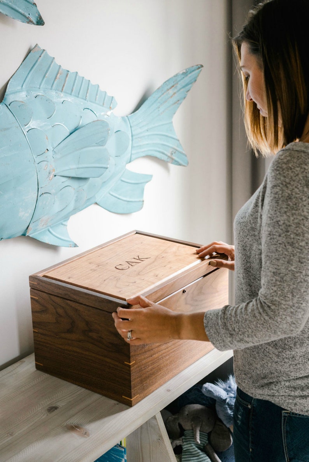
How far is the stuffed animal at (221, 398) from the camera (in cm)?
146.8
